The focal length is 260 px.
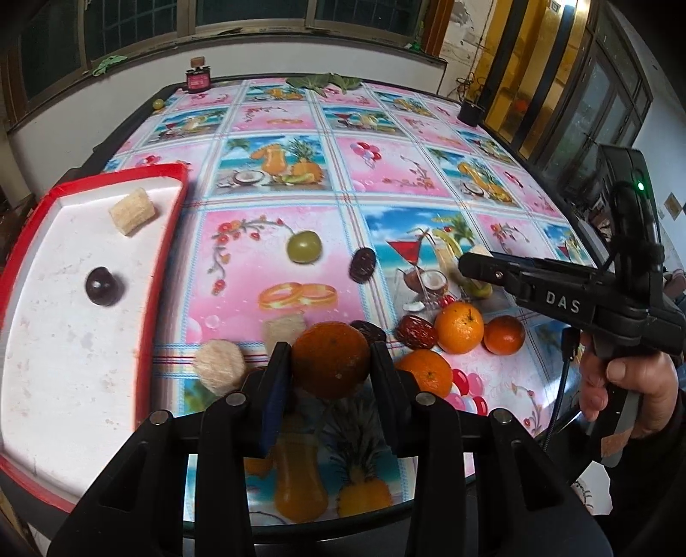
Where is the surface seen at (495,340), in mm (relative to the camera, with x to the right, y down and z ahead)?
(122, 44, 163)

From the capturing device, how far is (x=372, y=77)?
109.8 centimetres

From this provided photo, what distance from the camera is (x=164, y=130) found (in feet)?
1.040

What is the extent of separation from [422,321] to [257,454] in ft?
0.436

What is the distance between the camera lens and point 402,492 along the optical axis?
0.115 meters

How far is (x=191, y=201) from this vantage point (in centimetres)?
22.5

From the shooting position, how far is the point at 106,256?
0.168 meters

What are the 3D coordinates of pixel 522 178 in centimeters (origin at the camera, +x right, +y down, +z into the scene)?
(38.0, -20.3, 39.1)

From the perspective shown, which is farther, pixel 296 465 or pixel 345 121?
pixel 345 121

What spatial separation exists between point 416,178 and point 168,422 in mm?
331

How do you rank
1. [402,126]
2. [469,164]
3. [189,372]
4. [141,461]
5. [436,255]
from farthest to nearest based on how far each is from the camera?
[402,126], [469,164], [436,255], [189,372], [141,461]

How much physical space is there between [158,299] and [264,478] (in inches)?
5.54

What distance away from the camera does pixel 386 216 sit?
0.803ft

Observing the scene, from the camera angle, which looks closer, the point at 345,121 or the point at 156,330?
the point at 156,330

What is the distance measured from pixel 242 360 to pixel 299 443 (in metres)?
0.058

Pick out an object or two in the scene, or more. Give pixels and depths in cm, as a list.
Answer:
- dark cup [470,112]: 48.7 cm
- green fruit [304,246]: 18.8 cm
- dark orange tangerine [331,360]: 10.5 cm
- dark round fruit [103,285]: 13.5 cm
- dark date [362,265]: 18.7 cm
- red date [415,332]: 16.0 cm

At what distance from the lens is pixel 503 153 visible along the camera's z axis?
45.1cm

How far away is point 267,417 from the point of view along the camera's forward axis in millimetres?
74
